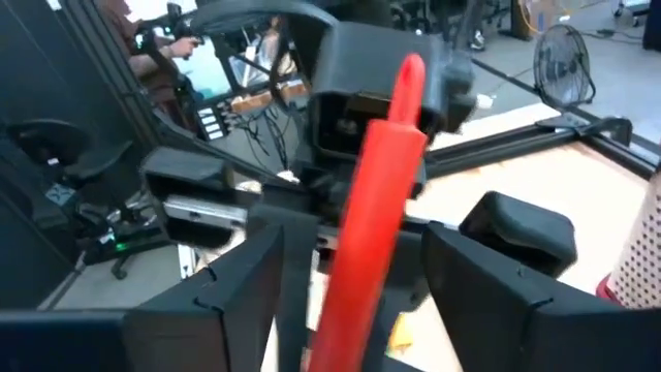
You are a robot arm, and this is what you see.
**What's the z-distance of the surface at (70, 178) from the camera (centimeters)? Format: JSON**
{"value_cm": 193.8}

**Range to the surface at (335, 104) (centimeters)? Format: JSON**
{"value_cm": 12.4}

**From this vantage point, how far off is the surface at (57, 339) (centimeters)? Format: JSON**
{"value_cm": 3.5}

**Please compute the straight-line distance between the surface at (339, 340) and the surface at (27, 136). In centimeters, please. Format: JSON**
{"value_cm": 230.9}

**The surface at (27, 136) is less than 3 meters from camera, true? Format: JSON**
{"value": true}

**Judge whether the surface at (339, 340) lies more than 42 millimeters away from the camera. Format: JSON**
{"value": true}

